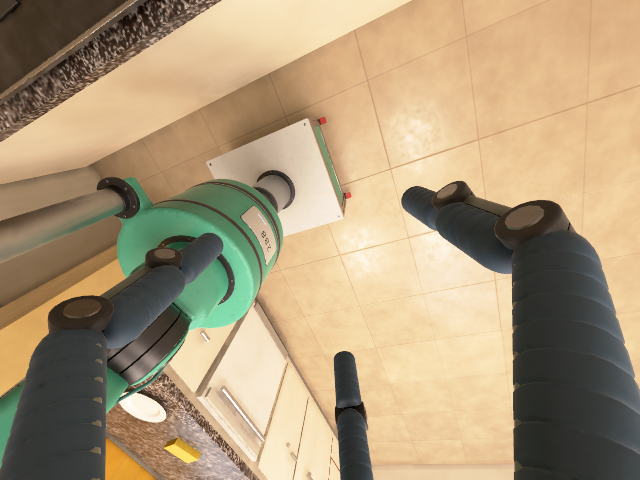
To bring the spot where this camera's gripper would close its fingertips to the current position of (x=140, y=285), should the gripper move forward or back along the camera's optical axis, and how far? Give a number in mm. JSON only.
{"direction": "back", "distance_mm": 69}

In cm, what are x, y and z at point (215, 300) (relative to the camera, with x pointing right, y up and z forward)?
(-22.0, -12.7, 53.7)

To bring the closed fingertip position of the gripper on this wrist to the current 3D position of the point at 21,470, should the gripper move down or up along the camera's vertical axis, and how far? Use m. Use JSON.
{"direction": "down", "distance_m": 0.020}

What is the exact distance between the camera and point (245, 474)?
1.394m

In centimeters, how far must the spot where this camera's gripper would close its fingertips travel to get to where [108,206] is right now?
52.6

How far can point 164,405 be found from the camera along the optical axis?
1176mm

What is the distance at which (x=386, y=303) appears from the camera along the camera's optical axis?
1846 millimetres

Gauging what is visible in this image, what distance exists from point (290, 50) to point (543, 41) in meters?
1.085

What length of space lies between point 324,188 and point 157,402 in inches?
49.27

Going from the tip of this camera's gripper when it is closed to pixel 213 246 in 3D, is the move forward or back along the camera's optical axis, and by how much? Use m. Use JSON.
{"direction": "back", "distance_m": 0.021}

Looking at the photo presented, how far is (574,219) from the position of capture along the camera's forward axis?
4.605 ft

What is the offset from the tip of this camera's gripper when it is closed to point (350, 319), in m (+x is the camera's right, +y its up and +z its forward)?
(0.233, -0.590, 1.799)

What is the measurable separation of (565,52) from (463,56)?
414mm

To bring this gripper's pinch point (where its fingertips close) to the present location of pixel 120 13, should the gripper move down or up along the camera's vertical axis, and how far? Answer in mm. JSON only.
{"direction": "up", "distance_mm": 446}

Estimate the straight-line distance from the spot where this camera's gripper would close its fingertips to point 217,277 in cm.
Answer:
44.2

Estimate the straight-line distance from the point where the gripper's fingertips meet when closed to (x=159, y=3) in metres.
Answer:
0.651

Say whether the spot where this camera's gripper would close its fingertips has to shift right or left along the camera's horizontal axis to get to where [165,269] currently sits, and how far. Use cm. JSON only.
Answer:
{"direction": "left", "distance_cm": 6.8}

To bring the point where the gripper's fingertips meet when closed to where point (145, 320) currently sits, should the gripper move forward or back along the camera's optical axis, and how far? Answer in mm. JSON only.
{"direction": "back", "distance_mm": 76}

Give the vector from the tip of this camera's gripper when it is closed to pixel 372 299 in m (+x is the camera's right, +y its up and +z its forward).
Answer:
(0.378, -0.409, 1.683)

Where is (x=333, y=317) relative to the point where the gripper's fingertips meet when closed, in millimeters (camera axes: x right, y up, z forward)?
(103, -579, 1815)
